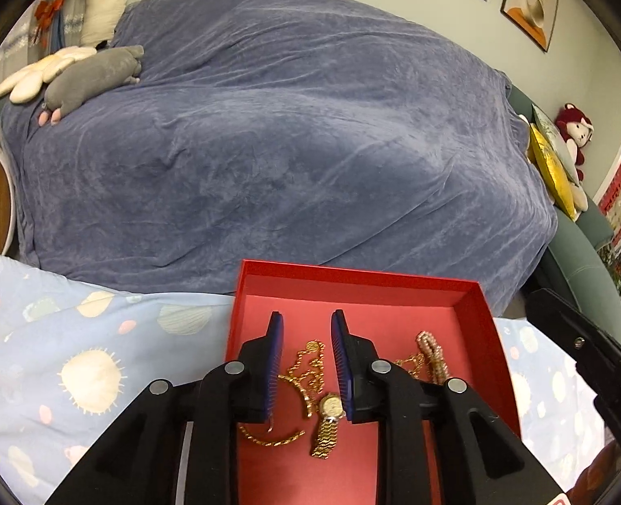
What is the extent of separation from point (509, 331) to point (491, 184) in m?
0.566

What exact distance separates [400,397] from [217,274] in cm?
65.5

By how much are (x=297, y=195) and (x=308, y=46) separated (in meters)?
0.601

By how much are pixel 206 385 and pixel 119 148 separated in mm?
663

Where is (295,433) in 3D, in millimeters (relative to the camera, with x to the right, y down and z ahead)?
(-11, 133, 151)

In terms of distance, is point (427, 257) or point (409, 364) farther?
point (427, 257)

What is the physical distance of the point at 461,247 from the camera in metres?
0.670

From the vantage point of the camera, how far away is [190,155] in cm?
49.9

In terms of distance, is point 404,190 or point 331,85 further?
point 331,85

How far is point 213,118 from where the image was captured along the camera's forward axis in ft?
1.628

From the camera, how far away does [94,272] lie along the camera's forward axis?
58.3 cm

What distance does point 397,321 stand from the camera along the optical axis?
0.235m

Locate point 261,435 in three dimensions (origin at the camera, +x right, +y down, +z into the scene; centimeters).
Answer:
(-3.5, 13.2, 14.5)

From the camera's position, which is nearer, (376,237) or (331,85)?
(376,237)

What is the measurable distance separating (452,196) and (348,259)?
0.341 meters

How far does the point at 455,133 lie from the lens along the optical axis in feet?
2.482

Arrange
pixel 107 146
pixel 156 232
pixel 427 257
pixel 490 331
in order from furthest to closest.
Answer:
pixel 427 257, pixel 156 232, pixel 107 146, pixel 490 331

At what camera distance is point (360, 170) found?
0.552m

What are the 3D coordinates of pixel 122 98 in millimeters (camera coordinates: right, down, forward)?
(-577, -480, 501)

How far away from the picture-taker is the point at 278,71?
68.4 cm

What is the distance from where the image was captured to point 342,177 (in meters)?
0.557

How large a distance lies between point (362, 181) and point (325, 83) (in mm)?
437

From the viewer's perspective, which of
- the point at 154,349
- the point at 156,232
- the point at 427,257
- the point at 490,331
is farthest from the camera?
the point at 427,257
